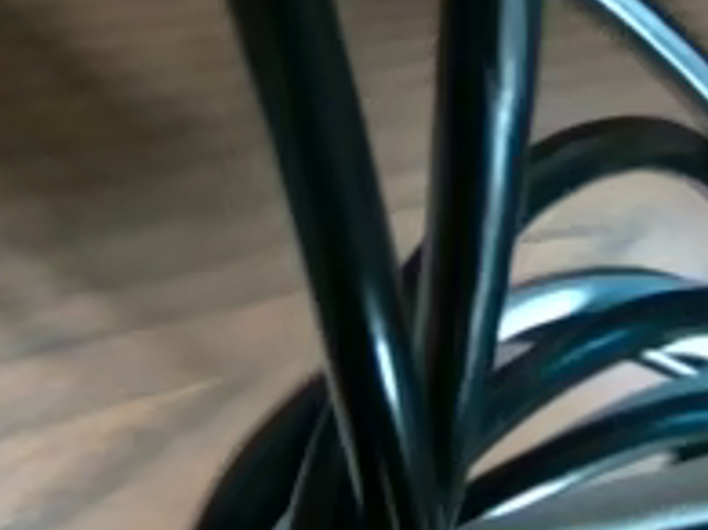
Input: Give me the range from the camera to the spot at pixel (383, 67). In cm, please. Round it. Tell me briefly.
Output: Roughly 21 centimeters.
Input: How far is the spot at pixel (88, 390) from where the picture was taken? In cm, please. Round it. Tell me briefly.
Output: It's about 19 centimeters away.
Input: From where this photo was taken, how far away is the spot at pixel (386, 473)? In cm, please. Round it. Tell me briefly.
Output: The spot at pixel (386, 473) sits about 8 centimeters away.
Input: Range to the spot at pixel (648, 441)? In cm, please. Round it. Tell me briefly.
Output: Estimated at 13 centimeters.
